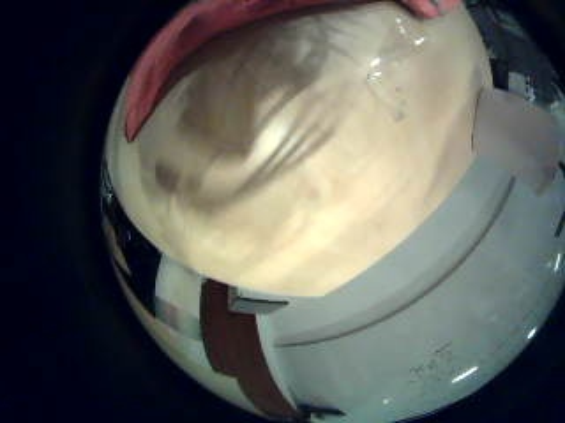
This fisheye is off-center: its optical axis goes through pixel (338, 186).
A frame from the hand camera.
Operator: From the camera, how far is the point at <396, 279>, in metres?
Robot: Looks like 0.569 m.
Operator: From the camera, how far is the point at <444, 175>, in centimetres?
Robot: The depth is 20.8 cm.
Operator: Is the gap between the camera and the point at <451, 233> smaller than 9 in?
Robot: no
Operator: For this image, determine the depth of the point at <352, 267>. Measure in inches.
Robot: Its depth is about 10.0 in.
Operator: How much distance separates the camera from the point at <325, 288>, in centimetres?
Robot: 28.0 cm or so.
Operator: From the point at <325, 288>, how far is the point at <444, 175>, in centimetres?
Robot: Close to 36.8 cm.
